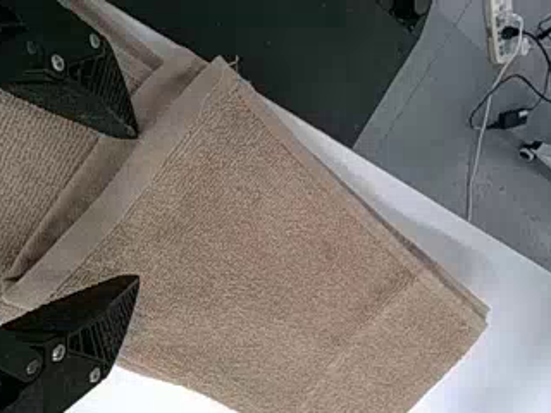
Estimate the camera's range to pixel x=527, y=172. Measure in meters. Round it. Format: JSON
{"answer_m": 1.38}
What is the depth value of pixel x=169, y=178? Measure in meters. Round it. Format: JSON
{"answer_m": 0.20}
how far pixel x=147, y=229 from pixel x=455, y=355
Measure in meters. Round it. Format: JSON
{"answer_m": 0.27}
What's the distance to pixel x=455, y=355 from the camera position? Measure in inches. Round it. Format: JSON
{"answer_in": 12}
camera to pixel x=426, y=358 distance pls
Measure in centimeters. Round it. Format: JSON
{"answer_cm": 30}
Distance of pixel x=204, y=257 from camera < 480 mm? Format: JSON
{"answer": true}
